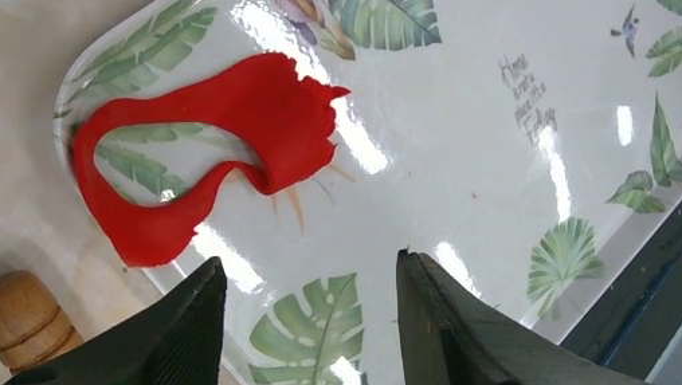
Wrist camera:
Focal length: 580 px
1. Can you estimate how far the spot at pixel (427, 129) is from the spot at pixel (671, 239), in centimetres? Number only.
26.5
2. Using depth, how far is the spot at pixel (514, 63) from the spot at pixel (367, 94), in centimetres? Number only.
10.5
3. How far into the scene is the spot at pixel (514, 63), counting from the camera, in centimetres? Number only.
34.8
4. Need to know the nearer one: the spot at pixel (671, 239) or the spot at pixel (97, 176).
spot at pixel (97, 176)
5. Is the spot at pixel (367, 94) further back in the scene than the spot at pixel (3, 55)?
Yes
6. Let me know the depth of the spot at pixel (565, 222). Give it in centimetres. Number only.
39.4
